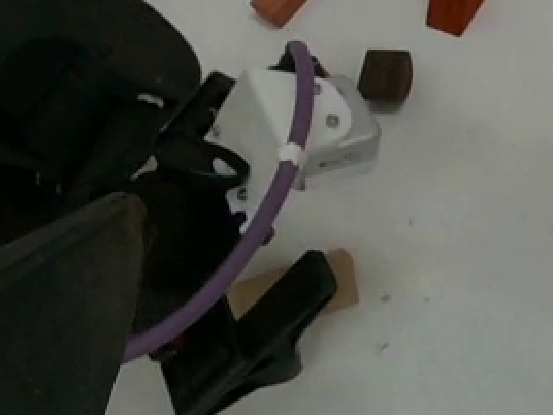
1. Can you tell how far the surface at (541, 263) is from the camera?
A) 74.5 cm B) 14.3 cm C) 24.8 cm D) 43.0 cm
D
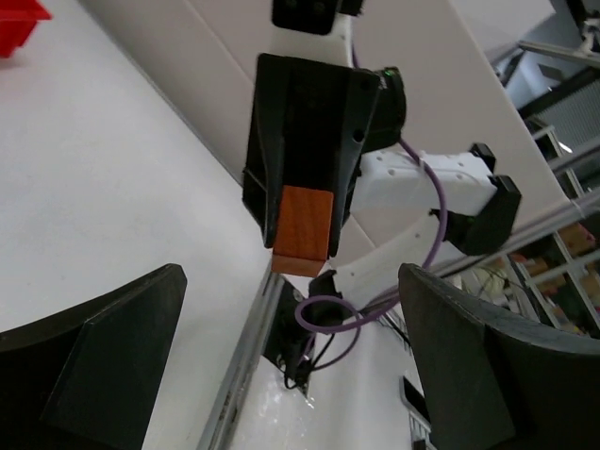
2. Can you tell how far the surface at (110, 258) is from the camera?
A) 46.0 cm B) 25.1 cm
A
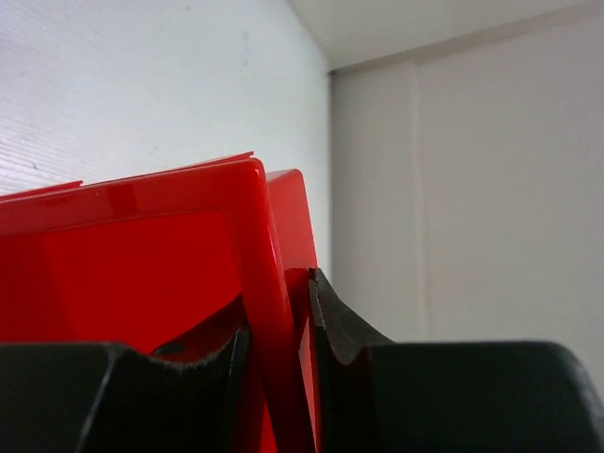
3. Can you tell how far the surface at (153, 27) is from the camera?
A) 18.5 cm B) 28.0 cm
B
